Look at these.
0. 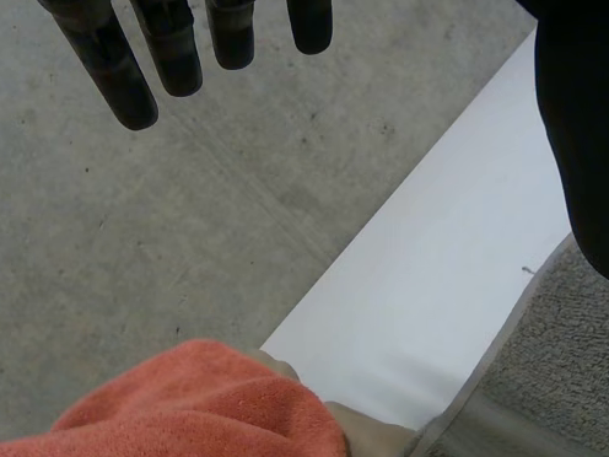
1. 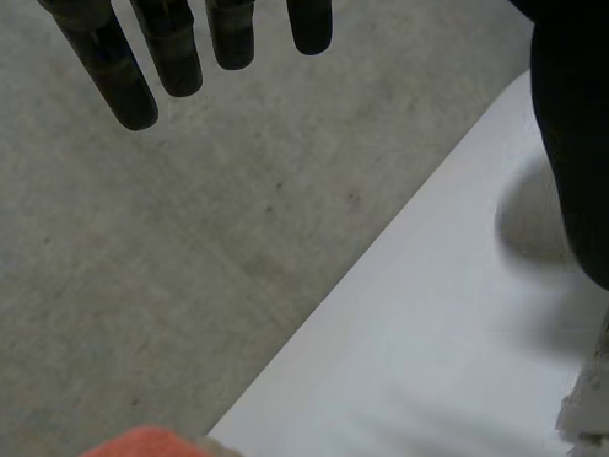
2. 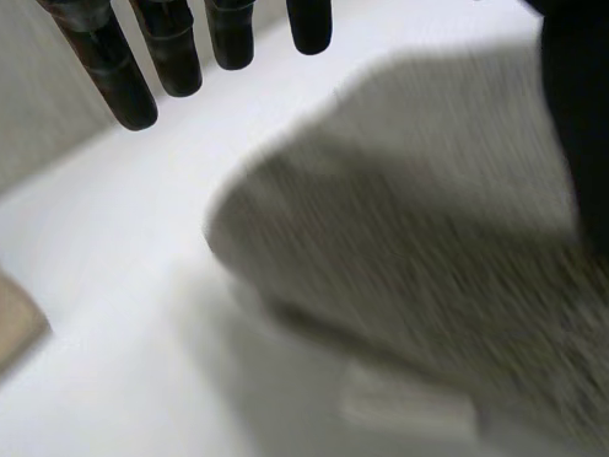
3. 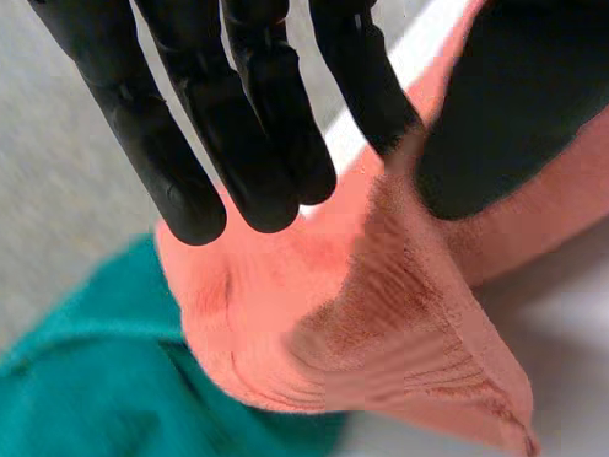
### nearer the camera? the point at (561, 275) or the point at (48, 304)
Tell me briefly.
The point at (561, 275), it seems.

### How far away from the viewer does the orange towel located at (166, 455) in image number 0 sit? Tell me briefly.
27.0 cm or so.

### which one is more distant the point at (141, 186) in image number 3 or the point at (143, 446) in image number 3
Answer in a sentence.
The point at (141, 186) in image number 3 sits farther back.

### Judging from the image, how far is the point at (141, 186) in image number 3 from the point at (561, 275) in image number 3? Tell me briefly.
Best guess: 55.5 cm.

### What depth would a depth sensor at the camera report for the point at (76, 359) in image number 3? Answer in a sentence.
It's roughly 29.1 cm from the lens.

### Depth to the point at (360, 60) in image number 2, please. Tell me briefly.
Maybe 42.4 cm.

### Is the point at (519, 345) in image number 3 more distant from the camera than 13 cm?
yes

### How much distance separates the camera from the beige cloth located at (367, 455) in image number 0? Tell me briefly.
30.4 cm or so.

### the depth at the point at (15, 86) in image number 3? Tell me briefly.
Looks like 58.8 cm.

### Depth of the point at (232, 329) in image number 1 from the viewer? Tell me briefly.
Looks like 66.8 cm.

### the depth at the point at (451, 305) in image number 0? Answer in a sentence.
I'd say 38.5 cm.

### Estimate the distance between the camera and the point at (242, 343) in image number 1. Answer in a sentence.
It's about 67.1 cm away.

